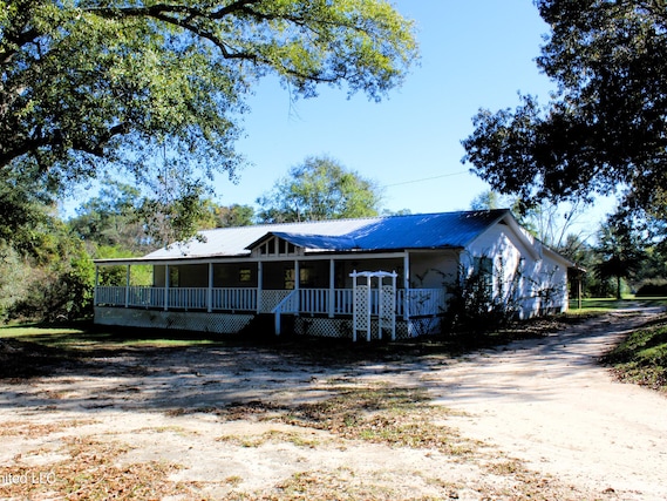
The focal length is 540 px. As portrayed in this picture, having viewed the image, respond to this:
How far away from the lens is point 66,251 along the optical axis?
3893 cm

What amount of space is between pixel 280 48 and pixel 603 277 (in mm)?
40221

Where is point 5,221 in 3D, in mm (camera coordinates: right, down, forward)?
(-12387, -1104, 20191)

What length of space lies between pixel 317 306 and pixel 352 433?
12690 mm

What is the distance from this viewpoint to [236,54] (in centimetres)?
1641

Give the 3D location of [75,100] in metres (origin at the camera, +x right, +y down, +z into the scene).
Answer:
(-5.41, -3.15, 11.24)

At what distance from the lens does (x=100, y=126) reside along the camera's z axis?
11.5 meters

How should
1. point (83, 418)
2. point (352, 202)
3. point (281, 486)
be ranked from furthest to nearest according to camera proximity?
point (352, 202), point (83, 418), point (281, 486)

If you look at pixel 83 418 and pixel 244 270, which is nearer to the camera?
pixel 83 418

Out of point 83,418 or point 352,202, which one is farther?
point 352,202

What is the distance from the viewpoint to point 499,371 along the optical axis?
11136 millimetres

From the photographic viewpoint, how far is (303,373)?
436 inches

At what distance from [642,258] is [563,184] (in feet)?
98.3

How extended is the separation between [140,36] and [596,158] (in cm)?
1454

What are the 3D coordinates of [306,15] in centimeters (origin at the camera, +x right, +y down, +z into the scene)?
(-82, -712, 1634)

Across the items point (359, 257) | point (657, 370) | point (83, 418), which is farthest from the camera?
point (359, 257)

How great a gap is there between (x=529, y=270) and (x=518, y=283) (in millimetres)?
2088

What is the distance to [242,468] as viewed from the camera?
4960 millimetres

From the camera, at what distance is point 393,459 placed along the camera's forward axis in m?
5.21

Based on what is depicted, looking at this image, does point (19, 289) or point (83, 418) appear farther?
point (19, 289)

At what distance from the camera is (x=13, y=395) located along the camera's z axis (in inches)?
351

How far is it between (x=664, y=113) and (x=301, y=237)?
11.8m

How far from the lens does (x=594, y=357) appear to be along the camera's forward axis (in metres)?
12.7
